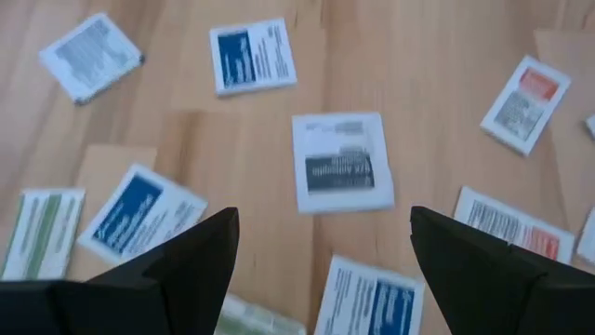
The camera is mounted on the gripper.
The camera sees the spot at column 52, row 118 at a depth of 18 cm.
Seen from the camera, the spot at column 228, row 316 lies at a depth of 15 cm.
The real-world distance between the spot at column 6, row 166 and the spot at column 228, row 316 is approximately 15 cm.
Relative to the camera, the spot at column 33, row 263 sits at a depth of 15 cm.
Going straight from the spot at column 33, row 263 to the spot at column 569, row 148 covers 30 cm.
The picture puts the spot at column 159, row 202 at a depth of 16 cm.
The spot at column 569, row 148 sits 17 cm from the camera.
